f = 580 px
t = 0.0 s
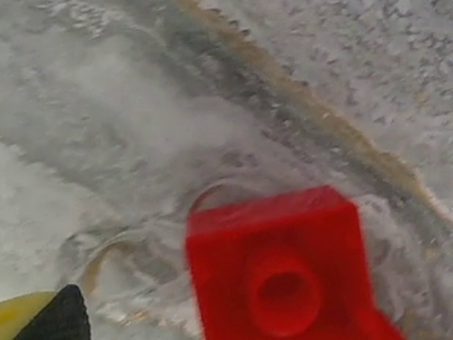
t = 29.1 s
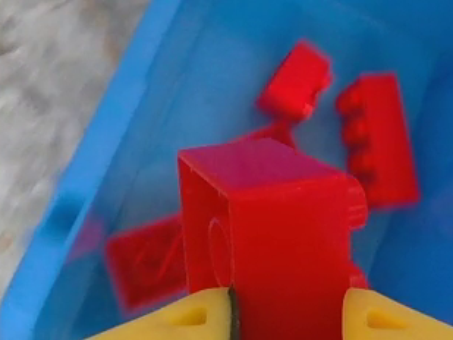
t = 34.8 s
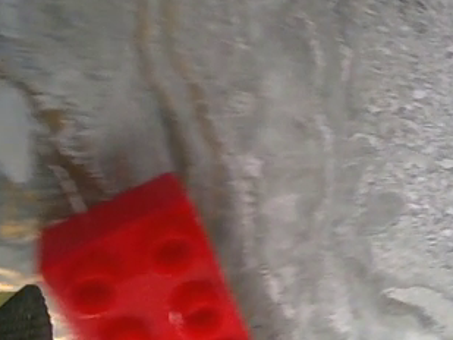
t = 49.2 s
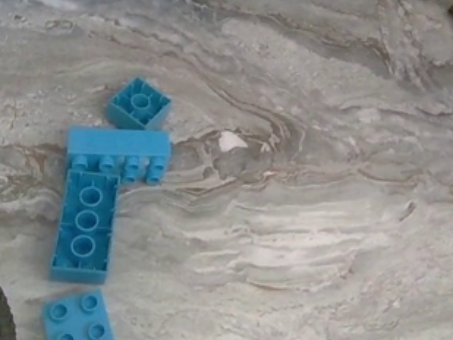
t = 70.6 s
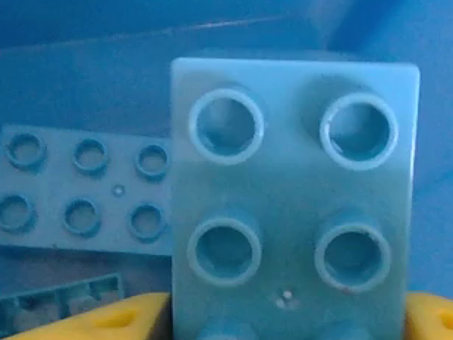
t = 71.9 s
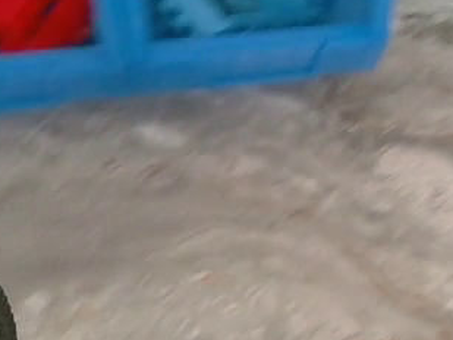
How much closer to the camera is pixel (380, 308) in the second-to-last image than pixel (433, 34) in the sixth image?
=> 32.5 centimetres.
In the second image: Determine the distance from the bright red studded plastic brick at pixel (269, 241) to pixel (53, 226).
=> 9.7 centimetres.
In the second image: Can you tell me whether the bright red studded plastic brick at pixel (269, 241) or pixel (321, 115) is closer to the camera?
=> The bright red studded plastic brick at pixel (269, 241).
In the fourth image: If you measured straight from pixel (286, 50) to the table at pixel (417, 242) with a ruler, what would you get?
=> 19.7 centimetres.
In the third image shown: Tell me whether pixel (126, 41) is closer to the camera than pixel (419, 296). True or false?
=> True.
